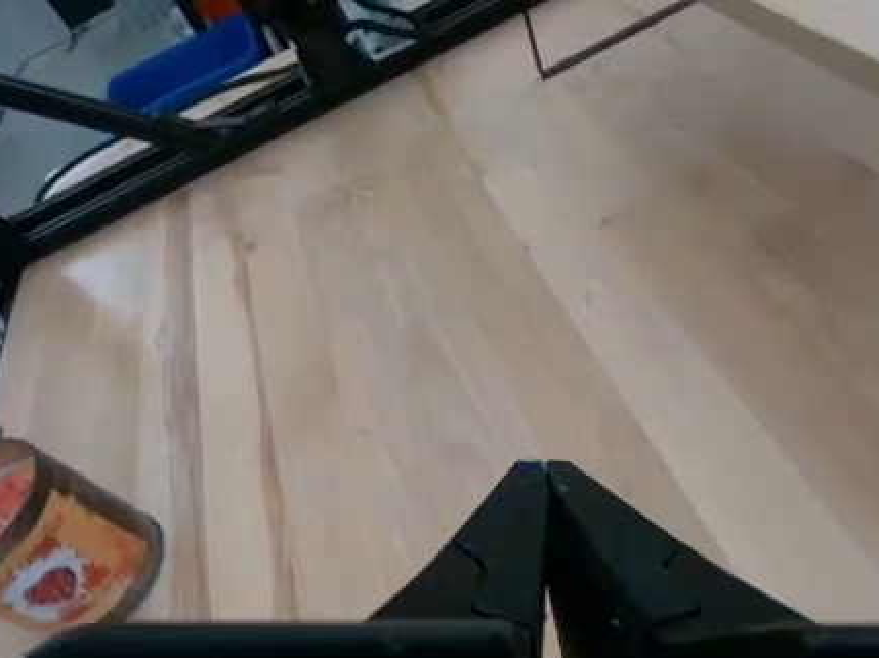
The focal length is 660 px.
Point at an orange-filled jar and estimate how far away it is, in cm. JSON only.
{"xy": [27, 544], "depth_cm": 29.8}
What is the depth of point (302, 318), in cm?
45.5
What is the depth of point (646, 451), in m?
0.312
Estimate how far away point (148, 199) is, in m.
0.633
